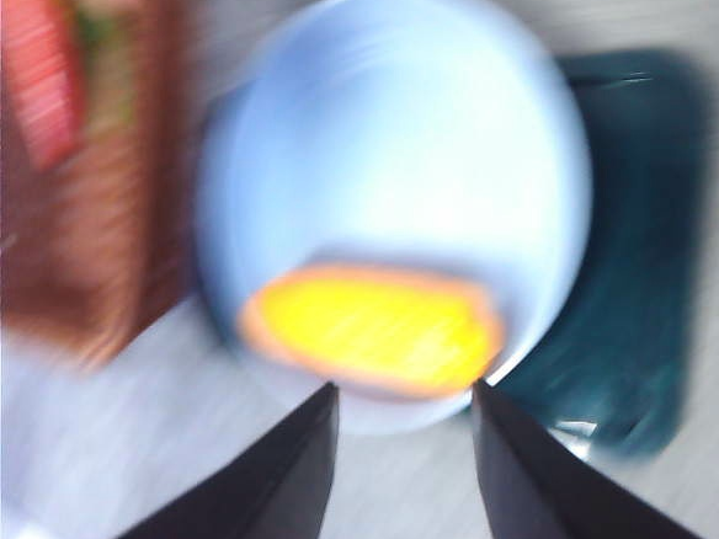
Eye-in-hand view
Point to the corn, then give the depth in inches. <376, 329>, 9.3 inches
